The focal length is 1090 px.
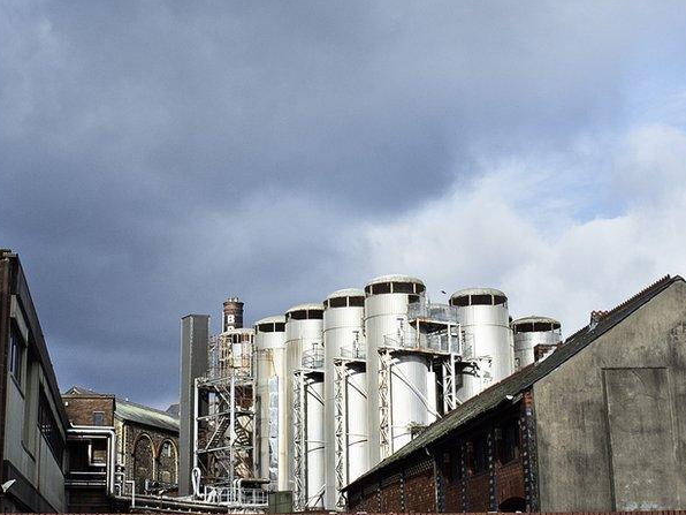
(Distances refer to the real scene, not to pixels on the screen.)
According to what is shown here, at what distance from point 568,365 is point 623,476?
2.71 metres

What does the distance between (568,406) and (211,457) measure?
137 feet

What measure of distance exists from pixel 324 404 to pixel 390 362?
7.05 metres

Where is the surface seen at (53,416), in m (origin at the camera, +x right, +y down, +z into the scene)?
(-11.10, 6.09, 41.09)

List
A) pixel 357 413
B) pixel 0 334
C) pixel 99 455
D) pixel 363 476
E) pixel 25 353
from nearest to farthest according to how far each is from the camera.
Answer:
pixel 0 334 → pixel 25 353 → pixel 363 476 → pixel 357 413 → pixel 99 455

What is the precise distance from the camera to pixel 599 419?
24.8 metres

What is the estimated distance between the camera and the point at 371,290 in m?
50.6

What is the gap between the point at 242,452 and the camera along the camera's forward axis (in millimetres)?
62169

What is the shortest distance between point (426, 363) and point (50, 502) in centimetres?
1797

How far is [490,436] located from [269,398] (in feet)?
112

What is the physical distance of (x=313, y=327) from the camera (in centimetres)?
5800

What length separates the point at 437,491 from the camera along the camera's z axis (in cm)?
3158

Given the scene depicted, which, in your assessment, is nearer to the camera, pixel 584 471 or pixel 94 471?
pixel 584 471

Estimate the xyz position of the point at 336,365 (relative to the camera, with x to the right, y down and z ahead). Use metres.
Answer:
(-0.30, 5.09, 51.09)

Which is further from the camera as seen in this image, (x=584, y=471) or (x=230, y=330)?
(x=230, y=330)

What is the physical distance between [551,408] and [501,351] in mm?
27848

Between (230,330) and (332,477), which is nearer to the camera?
(332,477)

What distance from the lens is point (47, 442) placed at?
126 ft

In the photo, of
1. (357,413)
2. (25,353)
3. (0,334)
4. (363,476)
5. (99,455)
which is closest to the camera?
(0,334)

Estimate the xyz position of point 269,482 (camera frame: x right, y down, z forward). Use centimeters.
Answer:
(-401, 1233, 5933)

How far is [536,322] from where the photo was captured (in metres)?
57.7

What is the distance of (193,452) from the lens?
207 feet

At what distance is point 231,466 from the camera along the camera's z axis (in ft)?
199
